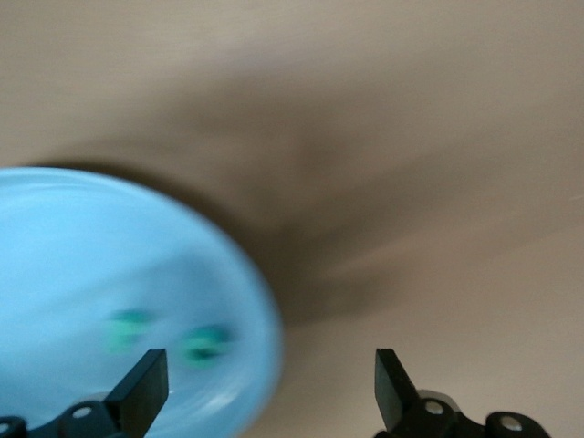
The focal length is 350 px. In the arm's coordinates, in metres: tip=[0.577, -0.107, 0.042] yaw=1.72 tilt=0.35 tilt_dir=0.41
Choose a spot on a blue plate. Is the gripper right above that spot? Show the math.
Blue plate: at (55, 237)
Going straight down, the gripper lands at: (270, 318)
Gap right in the image ≈ -0.104 m
Gap up in the image ≈ 0.048 m
Image right, in the arm's axes = (cos(yaw), sin(yaw)) = (cos(1.72), sin(1.72)) = (-0.149, 0.989)
Image up, in the arm's axes = (-sin(yaw), cos(yaw)) = (-0.989, -0.149)
Move = gap right × image right + gap up × image up = -0.104 × (-0.149, 0.989) + 0.048 × (-0.989, -0.149) = (-0.032, -0.110) m
New position = tip + move = (0.577, -0.107) + (-0.032, -0.110) = (0.545, -0.217) m
Distance to move = √((-0.032)² + (-0.110)²) = 0.115 m
Lined up (within 0.02 m)? 0.115 ≥ 0.02, so no
